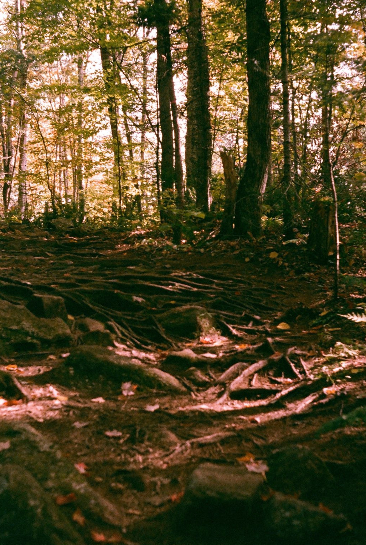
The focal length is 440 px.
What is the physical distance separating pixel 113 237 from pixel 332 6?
717 centimetres

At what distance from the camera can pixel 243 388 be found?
4.55m

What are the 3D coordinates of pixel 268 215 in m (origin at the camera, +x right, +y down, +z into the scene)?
(2.12, -1.43, 11.12)

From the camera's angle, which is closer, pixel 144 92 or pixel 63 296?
pixel 63 296

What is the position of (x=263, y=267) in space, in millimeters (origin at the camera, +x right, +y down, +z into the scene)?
(1448, -102, 8090)

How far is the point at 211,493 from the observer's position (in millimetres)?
2713

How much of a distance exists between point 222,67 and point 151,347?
11.9 m

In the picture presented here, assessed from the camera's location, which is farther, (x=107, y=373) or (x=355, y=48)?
(x=355, y=48)

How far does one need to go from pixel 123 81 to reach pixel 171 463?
1747 cm

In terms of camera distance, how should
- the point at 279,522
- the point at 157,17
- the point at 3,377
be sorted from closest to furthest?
1. the point at 279,522
2. the point at 3,377
3. the point at 157,17

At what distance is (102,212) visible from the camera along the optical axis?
16.6 m

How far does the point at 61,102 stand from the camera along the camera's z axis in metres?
28.8

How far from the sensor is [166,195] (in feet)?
37.1

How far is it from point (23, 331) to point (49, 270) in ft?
8.99

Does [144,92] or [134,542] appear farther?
[144,92]

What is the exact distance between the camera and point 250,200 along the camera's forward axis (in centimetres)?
931

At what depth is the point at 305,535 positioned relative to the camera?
2.54m

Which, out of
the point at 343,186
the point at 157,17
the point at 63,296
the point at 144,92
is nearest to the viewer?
the point at 63,296

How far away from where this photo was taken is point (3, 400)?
417 centimetres

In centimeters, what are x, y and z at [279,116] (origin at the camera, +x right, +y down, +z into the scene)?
(213, -346, 974)

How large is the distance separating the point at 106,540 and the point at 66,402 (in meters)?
1.77

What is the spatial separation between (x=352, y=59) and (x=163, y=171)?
281 inches

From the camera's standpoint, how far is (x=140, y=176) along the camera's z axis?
20.9 meters
